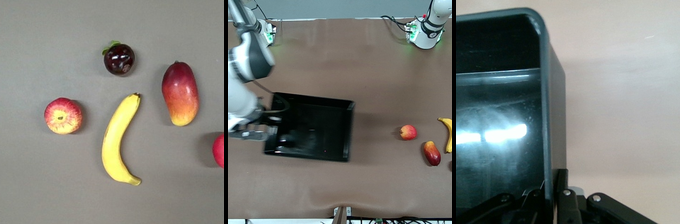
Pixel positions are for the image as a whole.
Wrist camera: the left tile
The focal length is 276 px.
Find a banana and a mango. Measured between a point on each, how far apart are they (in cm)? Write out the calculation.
Banana: at (119, 138), depth ≈ 56.3 cm
Mango: at (181, 93), depth ≈ 51.3 cm
Difference across the image ≈ 14.2 cm
Depth difference = 56.3 - 51.3 = 5.0 cm
Distance = √(difference across the image² + depth difference²) = √(14.2² + 5.0²) = 15.1 cm
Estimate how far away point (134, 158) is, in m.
0.59
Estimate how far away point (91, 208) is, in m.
0.61
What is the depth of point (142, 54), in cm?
56.4
